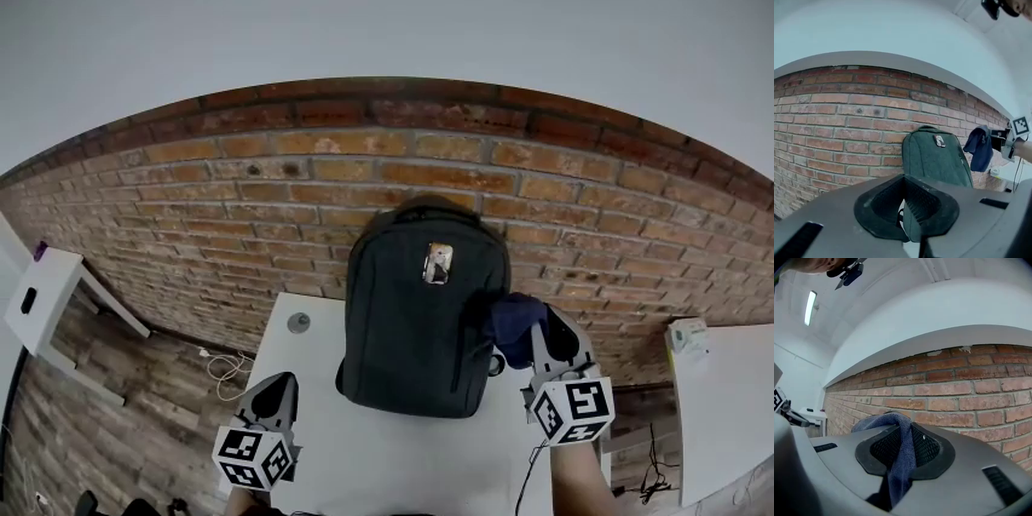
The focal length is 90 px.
The camera depth at the backpack at column 937, row 157 is 28 cm.
Comparing the spot at column 836, row 148 with the spot at column 930, row 195, the nearer to the camera is the spot at column 930, row 195.
Measured point to point, the backpack at column 937, row 157 and the spot at column 930, row 195 are 24 cm apart.
Measured in 3D, the distance from the spot at column 870, row 122 to the spot at column 932, row 61 is 39 cm.
Seen from the camera, the spot at column 929, row 150 lies at a depth of 30 cm.
In the comparison between the spot at column 967, row 184 and the spot at column 973, row 91, the closer to the camera is the spot at column 967, row 184.
